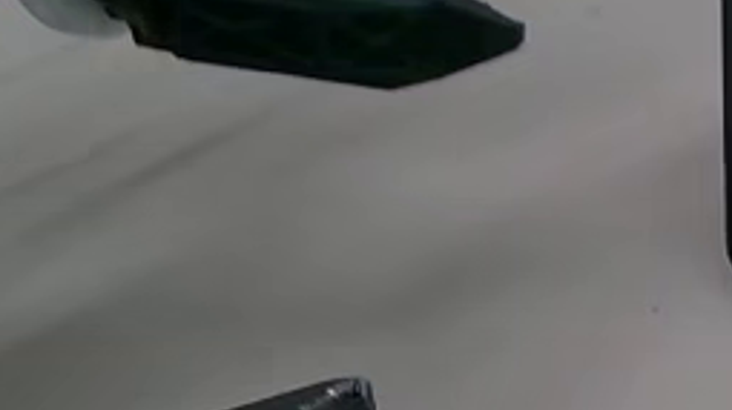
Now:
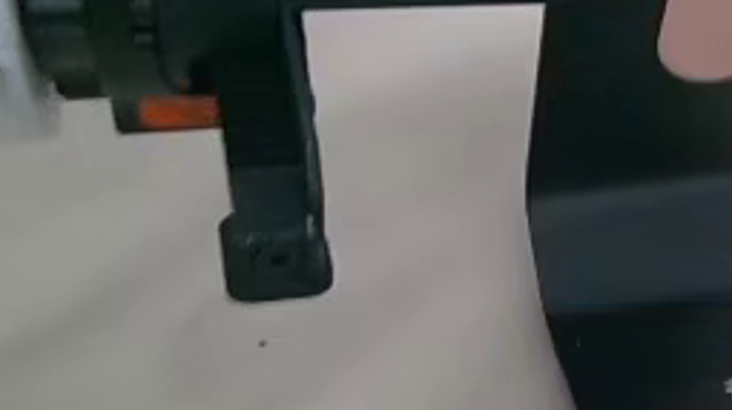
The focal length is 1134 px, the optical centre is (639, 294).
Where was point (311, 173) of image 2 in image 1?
moved
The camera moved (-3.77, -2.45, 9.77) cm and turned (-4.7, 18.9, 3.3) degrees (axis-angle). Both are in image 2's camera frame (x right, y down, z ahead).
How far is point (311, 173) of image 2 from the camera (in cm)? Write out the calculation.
In image 1: it moved, so can't triangulate
Estimated depth ≈ 13.6 cm
